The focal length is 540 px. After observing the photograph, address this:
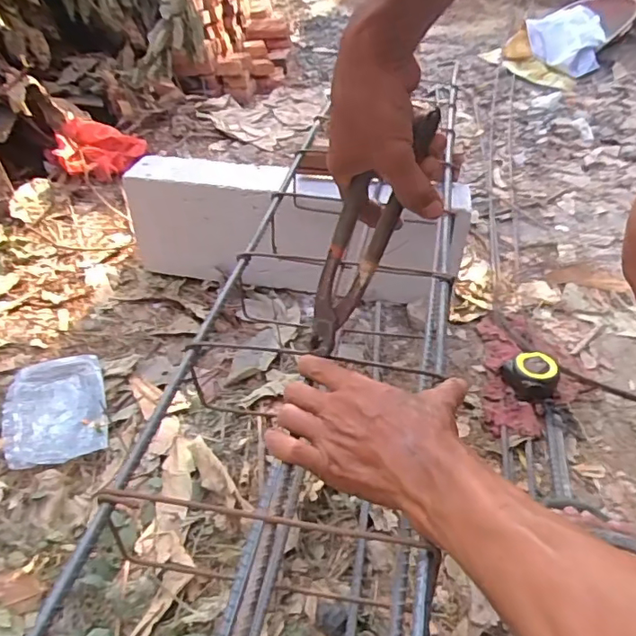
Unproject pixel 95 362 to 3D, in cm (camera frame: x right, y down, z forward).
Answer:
(-34.1, 6.8, 83.5)

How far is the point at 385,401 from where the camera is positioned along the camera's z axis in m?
0.405

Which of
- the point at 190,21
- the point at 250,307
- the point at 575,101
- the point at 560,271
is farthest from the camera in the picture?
the point at 575,101

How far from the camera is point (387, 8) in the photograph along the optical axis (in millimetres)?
346

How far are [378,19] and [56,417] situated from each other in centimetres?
66.9

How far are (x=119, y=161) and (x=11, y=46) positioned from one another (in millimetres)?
322

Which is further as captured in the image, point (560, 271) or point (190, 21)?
point (190, 21)

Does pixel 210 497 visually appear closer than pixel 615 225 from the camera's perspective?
Yes

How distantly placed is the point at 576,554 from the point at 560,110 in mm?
1830

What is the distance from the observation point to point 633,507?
672mm

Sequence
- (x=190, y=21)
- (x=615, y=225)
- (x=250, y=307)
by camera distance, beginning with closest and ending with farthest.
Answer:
(x=250, y=307), (x=615, y=225), (x=190, y=21)

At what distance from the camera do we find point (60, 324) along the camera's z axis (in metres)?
0.919

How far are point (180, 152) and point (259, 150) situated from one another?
201 millimetres

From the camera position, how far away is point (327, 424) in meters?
0.415

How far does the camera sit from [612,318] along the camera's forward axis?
0.960 m

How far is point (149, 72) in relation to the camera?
1.378 meters

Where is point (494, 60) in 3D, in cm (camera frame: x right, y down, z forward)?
(69.5, -101.3, 214.1)

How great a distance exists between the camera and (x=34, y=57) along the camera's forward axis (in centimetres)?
125.0

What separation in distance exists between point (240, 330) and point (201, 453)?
0.868ft

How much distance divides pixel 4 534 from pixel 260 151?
1.058 metres

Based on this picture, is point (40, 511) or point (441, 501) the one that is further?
point (40, 511)

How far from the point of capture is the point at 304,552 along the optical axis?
2.037 feet

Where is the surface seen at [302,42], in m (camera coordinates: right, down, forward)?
(-0.064, -1.128, 2.230)
